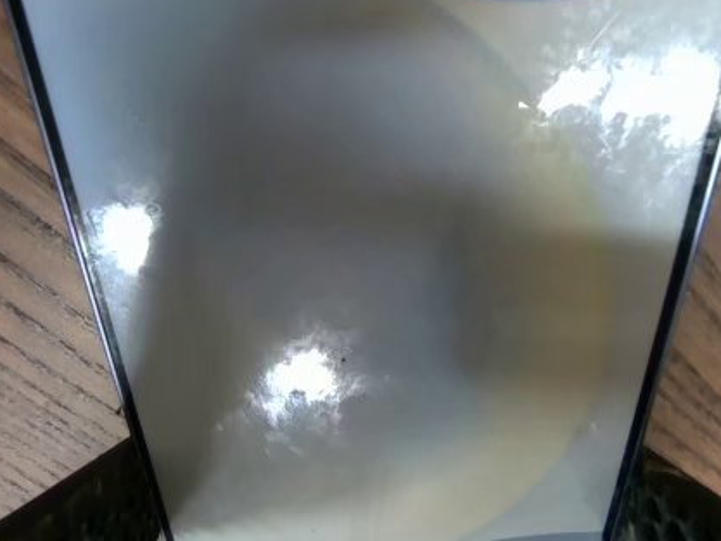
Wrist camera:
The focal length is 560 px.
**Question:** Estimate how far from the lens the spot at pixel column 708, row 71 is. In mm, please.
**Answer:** about 59 millimetres

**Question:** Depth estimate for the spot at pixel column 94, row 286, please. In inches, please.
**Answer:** about 3.0 inches

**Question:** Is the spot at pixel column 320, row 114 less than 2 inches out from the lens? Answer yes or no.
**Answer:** no

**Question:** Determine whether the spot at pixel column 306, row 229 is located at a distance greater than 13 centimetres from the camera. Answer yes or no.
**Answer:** no

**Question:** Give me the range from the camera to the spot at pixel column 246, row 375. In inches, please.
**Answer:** about 3.2 inches

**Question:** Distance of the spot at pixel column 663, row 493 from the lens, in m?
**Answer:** about 0.075 metres

